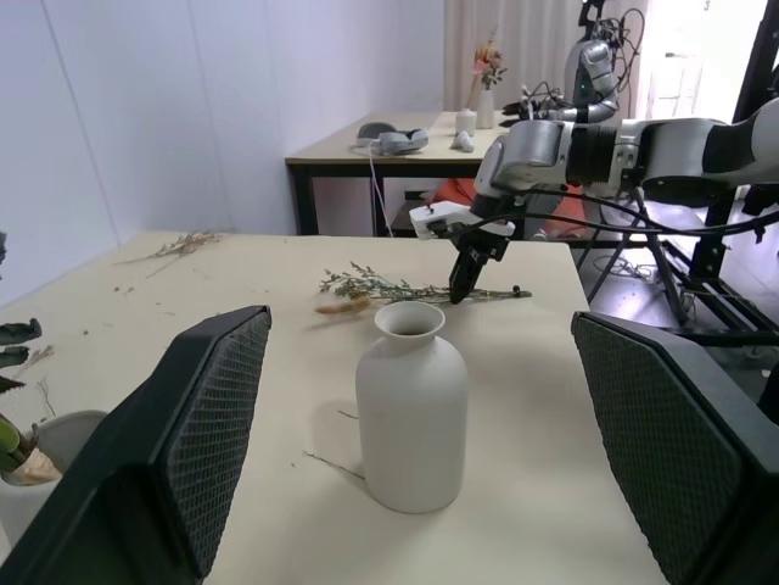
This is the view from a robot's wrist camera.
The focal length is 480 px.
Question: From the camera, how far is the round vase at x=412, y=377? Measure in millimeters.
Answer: approximately 296 millimeters

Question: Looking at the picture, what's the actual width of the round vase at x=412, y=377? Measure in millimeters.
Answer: approximately 69 millimeters

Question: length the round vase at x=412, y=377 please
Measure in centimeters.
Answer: approximately 13.9 centimeters

